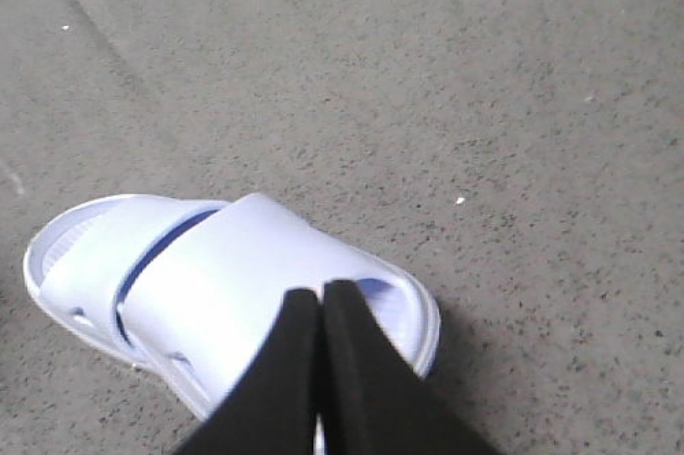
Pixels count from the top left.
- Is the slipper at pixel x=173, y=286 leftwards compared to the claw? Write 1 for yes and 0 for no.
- 1
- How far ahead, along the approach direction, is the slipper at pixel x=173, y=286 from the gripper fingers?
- 14.6 centimetres
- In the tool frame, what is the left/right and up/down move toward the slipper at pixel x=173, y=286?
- 6.1 centimetres left and 8.0 centimetres down
